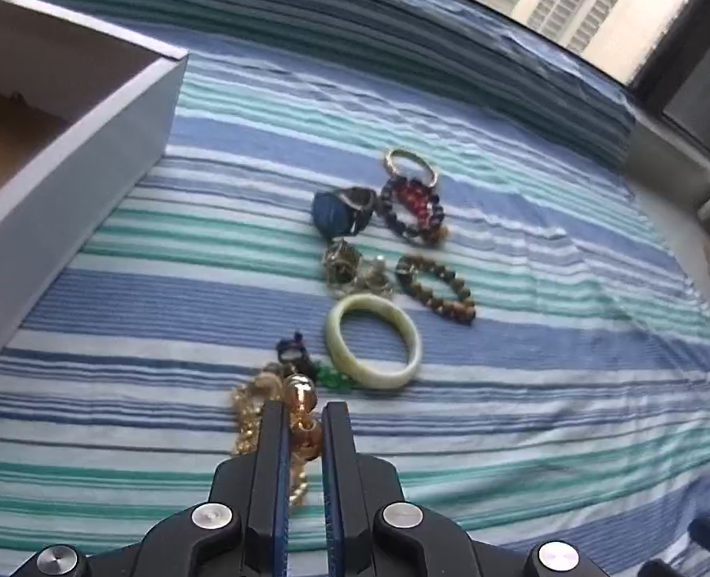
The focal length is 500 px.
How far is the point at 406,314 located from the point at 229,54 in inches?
15.51

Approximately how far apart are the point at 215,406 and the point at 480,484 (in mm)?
193

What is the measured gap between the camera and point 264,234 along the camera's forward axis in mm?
401

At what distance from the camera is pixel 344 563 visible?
0.072 metres

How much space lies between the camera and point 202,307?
0.334m

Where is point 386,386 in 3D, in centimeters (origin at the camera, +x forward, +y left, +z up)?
(35.5, -2.3, -7.0)

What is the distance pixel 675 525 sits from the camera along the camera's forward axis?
15.73 inches

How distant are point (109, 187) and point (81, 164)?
65mm

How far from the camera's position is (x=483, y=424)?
37.8cm

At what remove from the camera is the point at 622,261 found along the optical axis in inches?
26.64

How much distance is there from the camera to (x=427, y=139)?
2.049 feet

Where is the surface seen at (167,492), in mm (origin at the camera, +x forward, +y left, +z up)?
(250, 102, -114)

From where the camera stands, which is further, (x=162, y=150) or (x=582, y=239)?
(x=582, y=239)

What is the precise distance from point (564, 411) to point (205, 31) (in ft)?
2.002

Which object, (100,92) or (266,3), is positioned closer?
(100,92)

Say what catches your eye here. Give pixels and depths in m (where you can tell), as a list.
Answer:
- thin woven bangle (413, 158)
- pale jade bangle (375, 356)
- blue watch (342, 212): 0.411 m
- brown wooden bead bracelet (435, 288)

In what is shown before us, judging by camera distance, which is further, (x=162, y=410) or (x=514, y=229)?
(x=514, y=229)

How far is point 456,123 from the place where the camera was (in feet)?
2.288
